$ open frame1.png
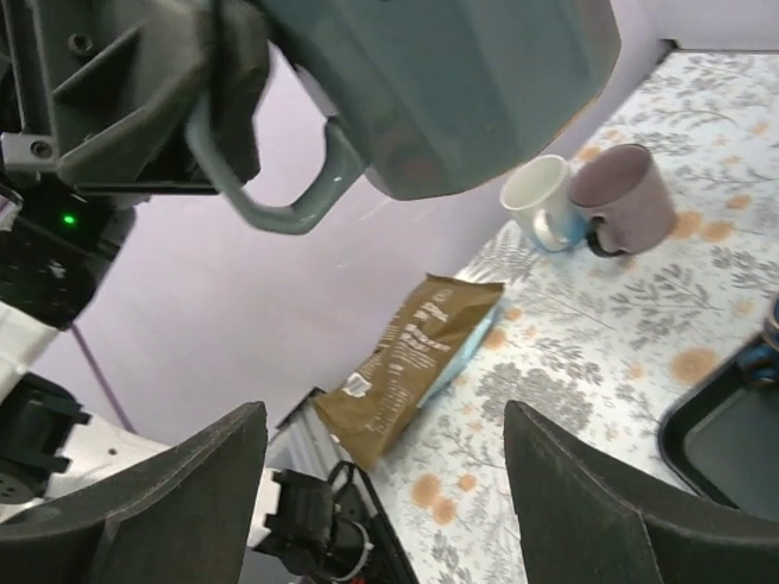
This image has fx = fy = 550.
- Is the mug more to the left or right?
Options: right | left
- right
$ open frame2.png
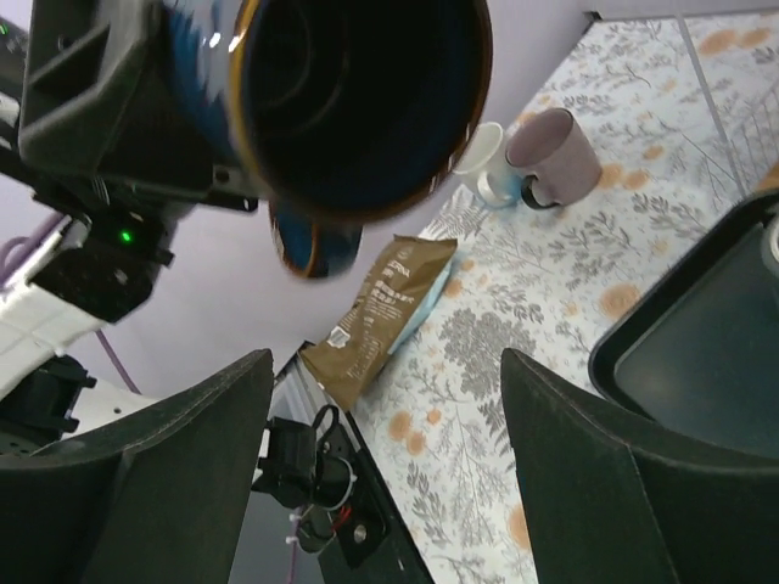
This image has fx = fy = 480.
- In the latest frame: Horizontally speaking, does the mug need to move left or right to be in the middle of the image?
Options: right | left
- left
